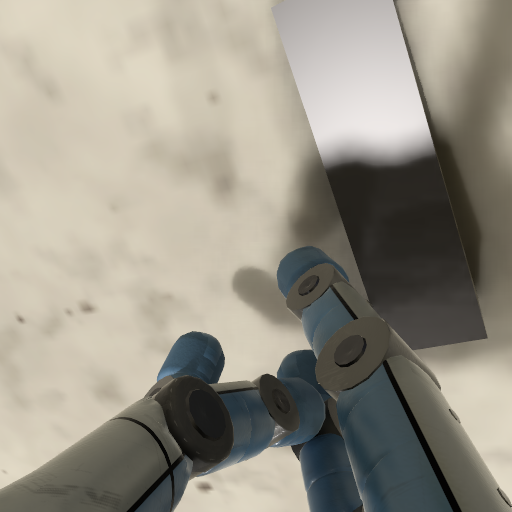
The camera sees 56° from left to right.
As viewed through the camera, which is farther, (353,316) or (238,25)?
(238,25)

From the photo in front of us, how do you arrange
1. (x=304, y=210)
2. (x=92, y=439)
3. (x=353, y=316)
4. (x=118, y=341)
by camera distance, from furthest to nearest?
1. (x=118, y=341)
2. (x=304, y=210)
3. (x=353, y=316)
4. (x=92, y=439)

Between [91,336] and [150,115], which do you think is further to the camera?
[91,336]

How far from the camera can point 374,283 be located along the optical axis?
0.137 meters

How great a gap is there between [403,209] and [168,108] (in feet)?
0.246

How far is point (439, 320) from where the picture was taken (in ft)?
0.441

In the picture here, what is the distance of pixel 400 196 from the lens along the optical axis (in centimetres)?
12.7

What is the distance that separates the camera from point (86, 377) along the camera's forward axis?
0.217 metres

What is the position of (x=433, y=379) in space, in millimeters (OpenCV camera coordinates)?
(29, 20, 77)

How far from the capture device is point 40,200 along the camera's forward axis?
173 mm

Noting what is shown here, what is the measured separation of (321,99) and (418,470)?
0.097 meters

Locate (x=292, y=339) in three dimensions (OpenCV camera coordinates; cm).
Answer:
(1.3, 3.1, 17.5)

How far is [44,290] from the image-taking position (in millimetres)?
196

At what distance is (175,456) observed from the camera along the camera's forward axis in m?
0.066

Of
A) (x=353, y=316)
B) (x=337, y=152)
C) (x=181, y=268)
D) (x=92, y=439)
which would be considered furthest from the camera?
(x=181, y=268)

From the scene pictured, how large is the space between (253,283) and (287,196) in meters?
0.036

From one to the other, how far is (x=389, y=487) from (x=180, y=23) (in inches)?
4.87

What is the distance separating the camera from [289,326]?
0.173 metres

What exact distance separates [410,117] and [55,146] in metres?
0.114

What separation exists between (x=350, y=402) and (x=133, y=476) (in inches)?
1.21

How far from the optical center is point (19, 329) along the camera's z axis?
0.212 metres

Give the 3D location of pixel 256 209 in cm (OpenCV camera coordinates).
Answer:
(0.0, -1.5, 15.3)

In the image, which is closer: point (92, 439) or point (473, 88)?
point (92, 439)
